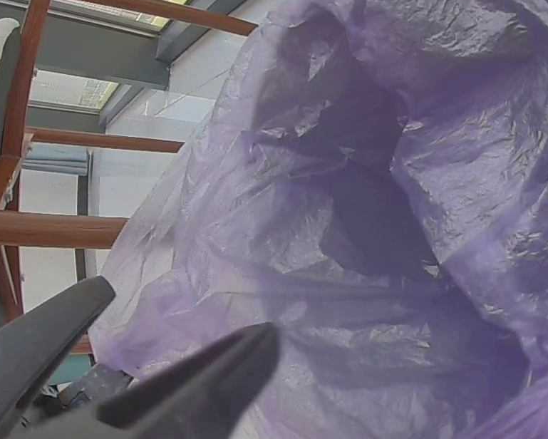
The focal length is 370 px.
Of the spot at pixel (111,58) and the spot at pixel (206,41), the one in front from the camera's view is the spot at pixel (206,41).
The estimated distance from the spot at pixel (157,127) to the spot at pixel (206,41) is 16.3 inches.
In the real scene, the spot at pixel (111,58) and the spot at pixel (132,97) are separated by 22.3 inches, point to point.
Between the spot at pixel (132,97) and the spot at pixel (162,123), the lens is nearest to the spot at pixel (162,123).
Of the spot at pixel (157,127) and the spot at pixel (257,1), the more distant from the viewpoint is the spot at pixel (157,127).
